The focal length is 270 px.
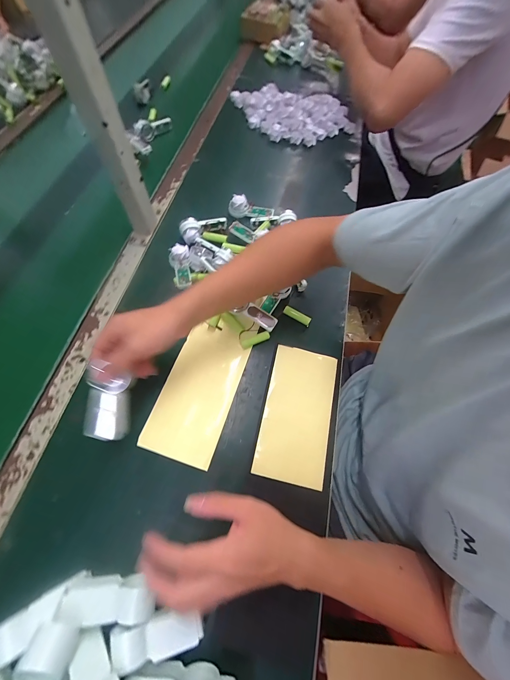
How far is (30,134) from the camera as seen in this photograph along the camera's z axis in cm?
67.9

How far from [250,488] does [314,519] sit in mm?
89

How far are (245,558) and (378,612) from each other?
0.570 feet

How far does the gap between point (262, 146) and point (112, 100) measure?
1.311 ft

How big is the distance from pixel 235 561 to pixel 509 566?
221 millimetres

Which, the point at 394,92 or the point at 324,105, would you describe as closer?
the point at 394,92

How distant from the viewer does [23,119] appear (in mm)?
666

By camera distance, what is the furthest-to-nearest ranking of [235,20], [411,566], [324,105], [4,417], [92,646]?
1. [235,20]
2. [324,105]
3. [4,417]
4. [411,566]
5. [92,646]

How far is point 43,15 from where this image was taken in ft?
0.91

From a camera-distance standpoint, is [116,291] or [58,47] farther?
[116,291]

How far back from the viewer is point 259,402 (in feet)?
1.38

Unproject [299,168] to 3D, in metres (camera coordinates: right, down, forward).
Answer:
(0.107, -0.411, 0.642)

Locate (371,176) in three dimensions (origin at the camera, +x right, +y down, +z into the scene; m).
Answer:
(0.355, -0.500, 0.824)

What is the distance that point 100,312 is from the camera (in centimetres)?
46.7

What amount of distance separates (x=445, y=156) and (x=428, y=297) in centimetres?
81.3

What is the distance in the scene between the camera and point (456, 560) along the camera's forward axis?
0.26 metres

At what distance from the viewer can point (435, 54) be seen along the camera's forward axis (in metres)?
0.52

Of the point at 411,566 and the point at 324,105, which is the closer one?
the point at 411,566

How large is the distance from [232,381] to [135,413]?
15.3 centimetres

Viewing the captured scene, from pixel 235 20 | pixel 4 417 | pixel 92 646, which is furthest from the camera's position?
pixel 235 20

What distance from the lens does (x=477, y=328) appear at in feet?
0.77

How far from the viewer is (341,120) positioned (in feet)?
2.34

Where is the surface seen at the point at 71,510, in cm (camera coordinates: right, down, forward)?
(-24.2, 22.4, 35.4)
